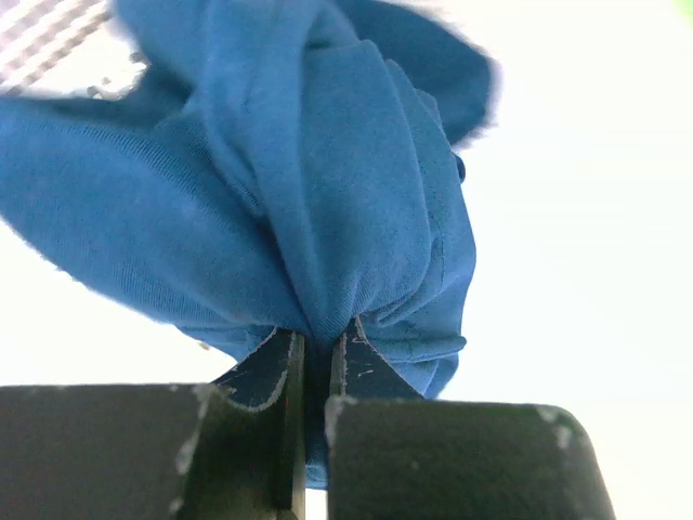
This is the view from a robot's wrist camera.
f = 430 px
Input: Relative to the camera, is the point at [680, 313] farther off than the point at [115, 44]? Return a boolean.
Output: True
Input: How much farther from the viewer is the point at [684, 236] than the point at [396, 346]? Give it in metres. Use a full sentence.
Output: Depth-wise, the point at [684, 236] exceeds the point at [396, 346] by 0.258 m.
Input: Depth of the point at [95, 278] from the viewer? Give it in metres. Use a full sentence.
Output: From the viewpoint of this photo, the point at [95, 278] is 0.129 m away.
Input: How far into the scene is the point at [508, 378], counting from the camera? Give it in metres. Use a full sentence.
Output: The photo places the point at [508, 378] at a depth of 0.390 m.
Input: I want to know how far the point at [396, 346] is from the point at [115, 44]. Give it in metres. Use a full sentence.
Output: The point at [396, 346] and the point at [115, 44] are 0.251 m apart.
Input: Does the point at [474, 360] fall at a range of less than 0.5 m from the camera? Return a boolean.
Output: True
